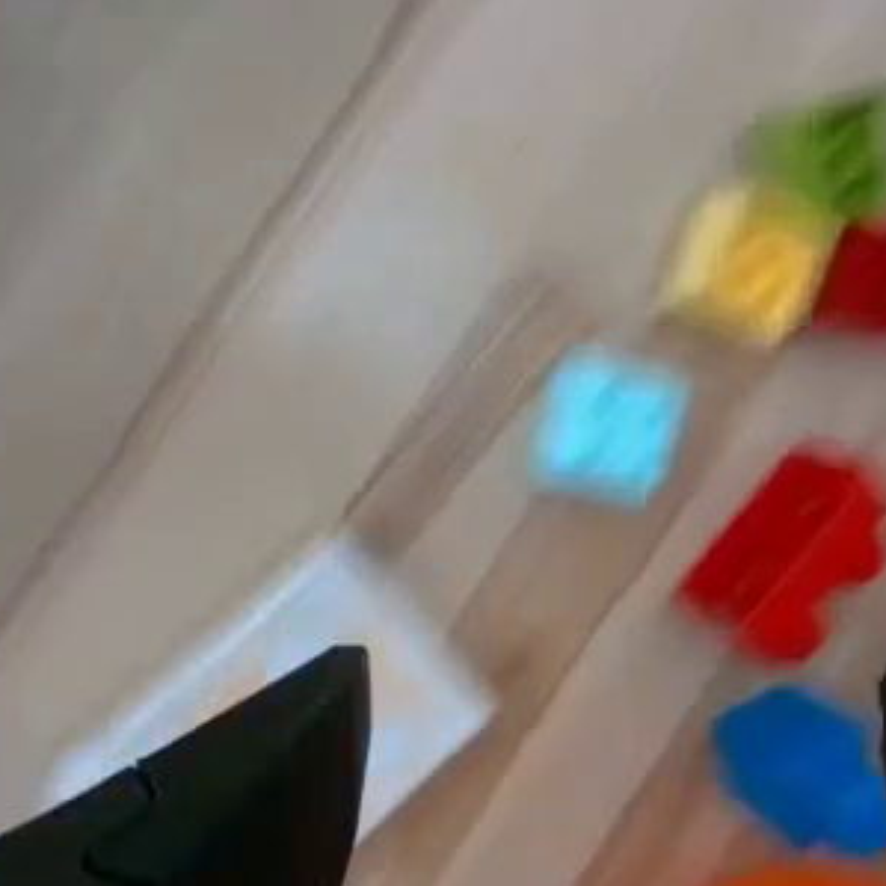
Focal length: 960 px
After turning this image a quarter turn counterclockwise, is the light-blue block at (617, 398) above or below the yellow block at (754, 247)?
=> below
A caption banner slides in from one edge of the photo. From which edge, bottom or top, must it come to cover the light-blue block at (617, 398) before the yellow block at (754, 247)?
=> bottom
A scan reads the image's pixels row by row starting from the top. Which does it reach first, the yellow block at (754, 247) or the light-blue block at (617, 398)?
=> the yellow block
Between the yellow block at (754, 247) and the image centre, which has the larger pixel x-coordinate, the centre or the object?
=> the object
